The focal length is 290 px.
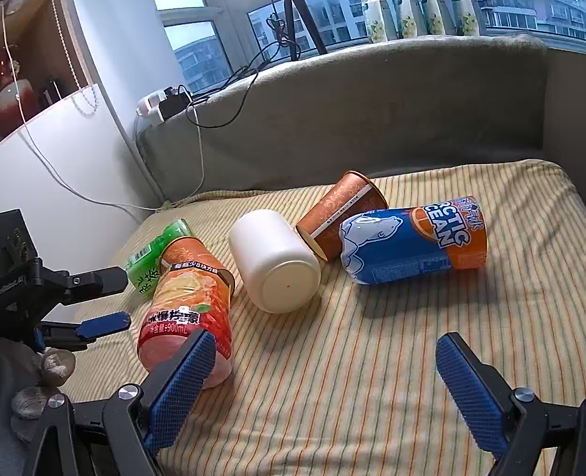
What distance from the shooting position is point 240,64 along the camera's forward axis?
1107 mm

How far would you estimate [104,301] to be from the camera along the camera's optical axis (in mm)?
432

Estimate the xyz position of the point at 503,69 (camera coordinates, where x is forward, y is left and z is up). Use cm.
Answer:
(28.1, -29.5, 25.6)

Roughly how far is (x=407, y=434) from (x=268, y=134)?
1.582 ft

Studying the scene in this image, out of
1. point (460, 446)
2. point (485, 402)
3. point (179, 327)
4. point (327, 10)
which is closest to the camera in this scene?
point (485, 402)

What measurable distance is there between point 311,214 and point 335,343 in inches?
5.32

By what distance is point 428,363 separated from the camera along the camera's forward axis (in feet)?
0.588

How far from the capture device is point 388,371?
0.188 meters

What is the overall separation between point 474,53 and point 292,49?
0.346m

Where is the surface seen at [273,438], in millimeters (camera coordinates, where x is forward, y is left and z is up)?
(176, 18, -147)

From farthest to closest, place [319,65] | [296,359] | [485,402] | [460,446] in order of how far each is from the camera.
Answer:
[319,65] > [296,359] > [460,446] > [485,402]

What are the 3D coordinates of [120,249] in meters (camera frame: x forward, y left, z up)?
(0.579, 0.400, -0.020)

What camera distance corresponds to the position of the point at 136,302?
390mm

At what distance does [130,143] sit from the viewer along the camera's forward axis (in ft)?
2.104

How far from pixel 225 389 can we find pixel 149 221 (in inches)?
20.56

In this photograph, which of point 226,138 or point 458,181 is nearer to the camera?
point 458,181

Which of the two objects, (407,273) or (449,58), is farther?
(449,58)

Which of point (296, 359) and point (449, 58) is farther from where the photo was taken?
point (449, 58)

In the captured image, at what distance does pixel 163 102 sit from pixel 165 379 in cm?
62.4

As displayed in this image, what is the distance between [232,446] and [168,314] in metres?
0.116

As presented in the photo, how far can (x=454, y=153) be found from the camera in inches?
15.65

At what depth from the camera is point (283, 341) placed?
24.8 cm

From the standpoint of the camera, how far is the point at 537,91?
0.892 ft
